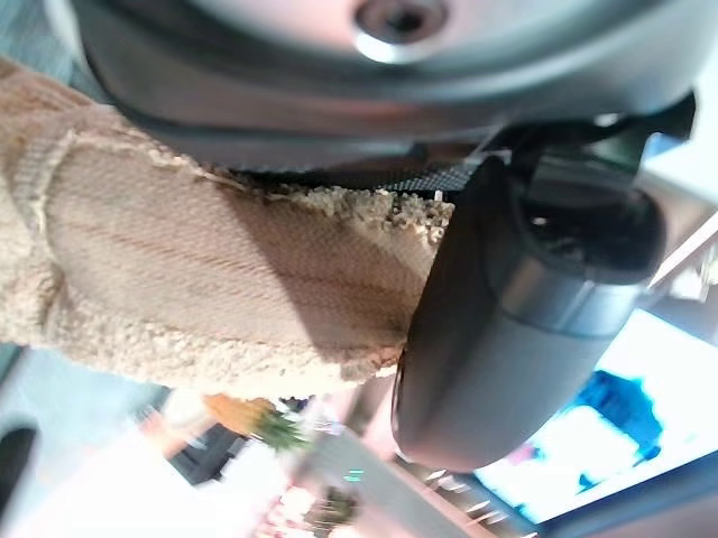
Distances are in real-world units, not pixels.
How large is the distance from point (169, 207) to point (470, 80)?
7.0cm

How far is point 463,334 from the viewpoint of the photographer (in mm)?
67

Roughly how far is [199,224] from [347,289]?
1.46 inches

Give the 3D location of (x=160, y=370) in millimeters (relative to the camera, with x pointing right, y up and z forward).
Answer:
(-53, -21, 83)

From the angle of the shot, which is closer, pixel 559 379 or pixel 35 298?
pixel 559 379

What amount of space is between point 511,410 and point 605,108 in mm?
59

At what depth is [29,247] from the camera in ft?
0.282

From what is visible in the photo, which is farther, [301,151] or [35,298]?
[35,298]

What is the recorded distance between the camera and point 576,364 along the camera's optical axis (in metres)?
0.062

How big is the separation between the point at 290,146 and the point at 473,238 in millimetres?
38

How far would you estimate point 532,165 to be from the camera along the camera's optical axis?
54 mm

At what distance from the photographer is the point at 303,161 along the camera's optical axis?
6.7cm

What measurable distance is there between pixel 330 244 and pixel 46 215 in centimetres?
7.0

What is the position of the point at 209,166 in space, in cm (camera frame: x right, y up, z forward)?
(-3.7, 2.6, 7.4)

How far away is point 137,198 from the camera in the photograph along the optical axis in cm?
8.0

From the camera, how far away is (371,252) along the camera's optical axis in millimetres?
83

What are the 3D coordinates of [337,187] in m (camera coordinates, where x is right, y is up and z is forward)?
(-0.009, 0.022, 0.077)

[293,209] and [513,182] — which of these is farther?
[293,209]

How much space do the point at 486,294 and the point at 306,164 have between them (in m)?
0.043

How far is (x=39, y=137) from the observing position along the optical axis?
0.279 ft

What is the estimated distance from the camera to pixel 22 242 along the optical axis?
85 mm
